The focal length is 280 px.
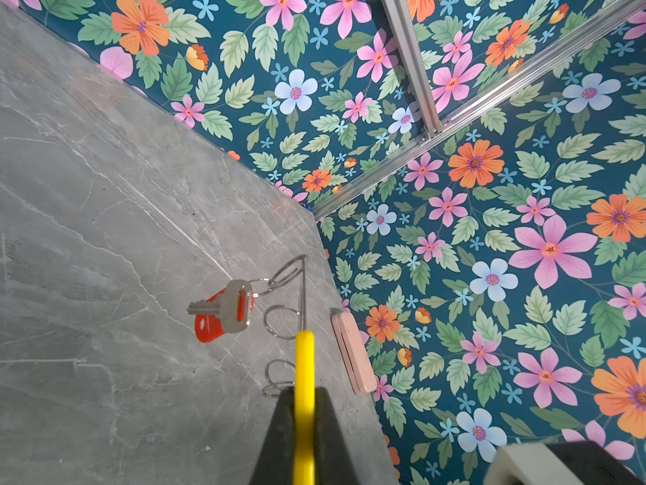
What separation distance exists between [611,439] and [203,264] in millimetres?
721

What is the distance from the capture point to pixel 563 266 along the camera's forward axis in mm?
586

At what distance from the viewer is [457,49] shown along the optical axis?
1.987ft

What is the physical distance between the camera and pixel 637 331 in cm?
51.4

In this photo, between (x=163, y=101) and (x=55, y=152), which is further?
(x=163, y=101)

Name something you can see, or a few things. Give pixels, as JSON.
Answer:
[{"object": "red-tag key", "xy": [226, 310]}]

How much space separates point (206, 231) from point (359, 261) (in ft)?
1.611

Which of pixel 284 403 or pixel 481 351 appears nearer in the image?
pixel 284 403

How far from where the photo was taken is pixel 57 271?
236 mm

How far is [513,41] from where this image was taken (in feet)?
2.069

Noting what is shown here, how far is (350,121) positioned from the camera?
2.211 ft

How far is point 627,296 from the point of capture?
532mm

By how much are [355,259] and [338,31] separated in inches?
20.35

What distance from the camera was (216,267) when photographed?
0.406 m

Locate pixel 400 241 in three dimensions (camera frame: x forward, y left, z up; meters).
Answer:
(0.771, -0.205, 0.001)

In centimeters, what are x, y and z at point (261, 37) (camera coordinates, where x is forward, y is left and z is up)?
(46.8, 10.5, 32.2)

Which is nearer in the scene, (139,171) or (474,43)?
(139,171)

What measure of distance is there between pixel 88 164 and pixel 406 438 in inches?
29.98
